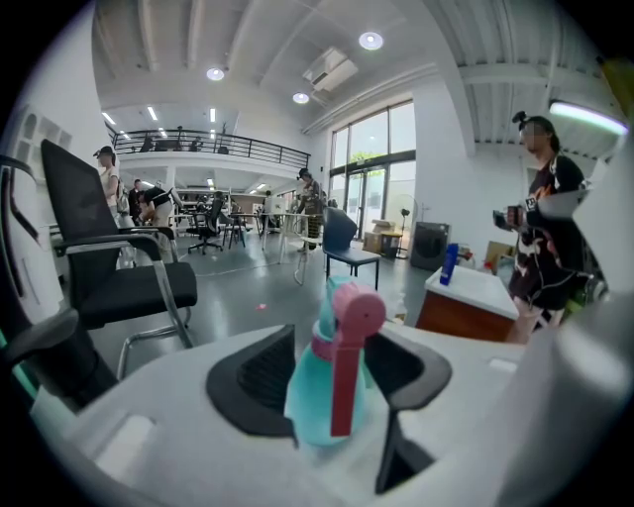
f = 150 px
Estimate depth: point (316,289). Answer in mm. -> 1434
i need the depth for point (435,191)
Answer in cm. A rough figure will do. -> 259
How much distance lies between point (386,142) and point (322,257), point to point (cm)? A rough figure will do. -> 371
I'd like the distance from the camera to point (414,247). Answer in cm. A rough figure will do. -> 252
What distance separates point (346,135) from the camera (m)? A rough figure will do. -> 4.53
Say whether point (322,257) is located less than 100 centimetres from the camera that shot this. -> no
